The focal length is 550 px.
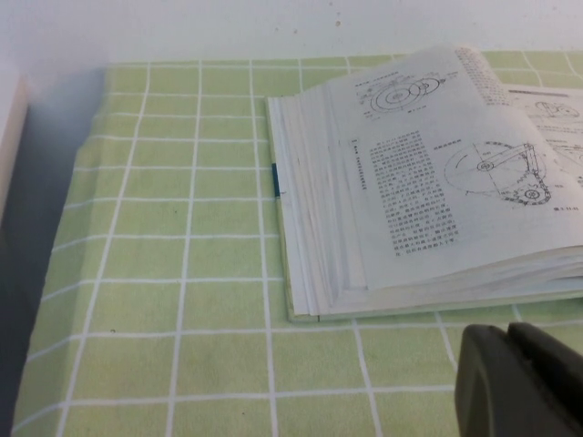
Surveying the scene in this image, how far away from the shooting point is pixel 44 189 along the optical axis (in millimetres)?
656

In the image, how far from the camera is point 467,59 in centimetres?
48.8

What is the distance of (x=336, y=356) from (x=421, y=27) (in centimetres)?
41.7

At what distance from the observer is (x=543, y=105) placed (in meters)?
0.51

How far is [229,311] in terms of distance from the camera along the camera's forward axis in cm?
33.6

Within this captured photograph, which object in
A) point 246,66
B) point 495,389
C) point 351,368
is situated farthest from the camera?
point 246,66

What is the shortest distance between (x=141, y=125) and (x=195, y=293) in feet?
0.67

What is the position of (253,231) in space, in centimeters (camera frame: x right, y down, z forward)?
(-2.5, 0.4, 39.4)

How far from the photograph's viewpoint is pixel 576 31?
0.62 meters

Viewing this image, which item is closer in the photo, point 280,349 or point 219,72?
point 280,349

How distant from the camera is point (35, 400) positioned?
0.963 ft

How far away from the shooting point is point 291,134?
0.49 meters

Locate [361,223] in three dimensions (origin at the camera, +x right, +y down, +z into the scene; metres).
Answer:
(0.052, -0.002, 0.387)

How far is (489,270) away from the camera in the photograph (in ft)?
1.07

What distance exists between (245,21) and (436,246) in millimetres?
338

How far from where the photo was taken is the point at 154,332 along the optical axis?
31.8cm

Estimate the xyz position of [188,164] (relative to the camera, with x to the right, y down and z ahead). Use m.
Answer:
(-0.081, -0.051, 0.448)

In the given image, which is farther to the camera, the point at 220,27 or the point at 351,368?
the point at 220,27

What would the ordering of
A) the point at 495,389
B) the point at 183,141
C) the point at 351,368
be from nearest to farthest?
the point at 495,389
the point at 351,368
the point at 183,141

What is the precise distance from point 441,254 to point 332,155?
0.15 metres

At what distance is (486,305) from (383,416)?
9.8cm

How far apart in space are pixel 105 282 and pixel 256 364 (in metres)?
0.11

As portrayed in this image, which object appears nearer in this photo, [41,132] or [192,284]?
[192,284]
